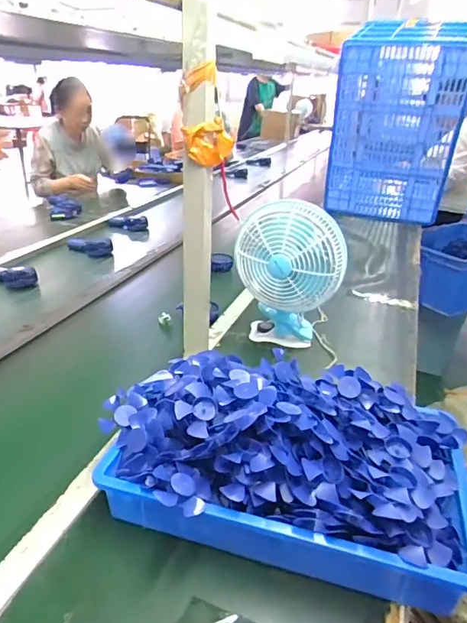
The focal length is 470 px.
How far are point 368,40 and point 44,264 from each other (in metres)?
1.261

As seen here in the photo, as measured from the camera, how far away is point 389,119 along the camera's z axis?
1.662 m

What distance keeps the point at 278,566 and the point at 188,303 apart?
48.9 centimetres

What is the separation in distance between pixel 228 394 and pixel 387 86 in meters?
1.414

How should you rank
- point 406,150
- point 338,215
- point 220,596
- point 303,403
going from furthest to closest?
point 338,215 > point 406,150 > point 303,403 > point 220,596

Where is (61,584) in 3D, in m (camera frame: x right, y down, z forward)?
(-0.191, 0.303, 0.493)

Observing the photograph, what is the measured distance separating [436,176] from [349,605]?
151.7cm

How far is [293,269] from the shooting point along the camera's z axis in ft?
2.780

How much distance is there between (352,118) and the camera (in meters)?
1.709

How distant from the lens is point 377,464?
0.544 m

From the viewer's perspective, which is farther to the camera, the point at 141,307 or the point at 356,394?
the point at 141,307

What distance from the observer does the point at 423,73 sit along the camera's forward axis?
1559 mm

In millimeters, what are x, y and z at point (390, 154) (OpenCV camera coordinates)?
(552, -553, 1738)

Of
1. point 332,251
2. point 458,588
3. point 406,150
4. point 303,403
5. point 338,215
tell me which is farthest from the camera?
point 338,215

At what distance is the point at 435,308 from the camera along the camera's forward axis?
1.872 m

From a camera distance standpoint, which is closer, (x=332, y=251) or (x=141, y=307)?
(x=332, y=251)

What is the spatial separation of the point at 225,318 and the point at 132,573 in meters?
0.632

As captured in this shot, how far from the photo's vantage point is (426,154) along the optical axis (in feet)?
5.609

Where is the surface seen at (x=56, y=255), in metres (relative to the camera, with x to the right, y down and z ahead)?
(-0.578, -0.181, 1.510)

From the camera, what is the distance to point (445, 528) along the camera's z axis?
0.508m

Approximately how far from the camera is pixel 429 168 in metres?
1.693

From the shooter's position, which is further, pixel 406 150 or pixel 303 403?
pixel 406 150

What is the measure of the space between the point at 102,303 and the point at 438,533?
925 mm
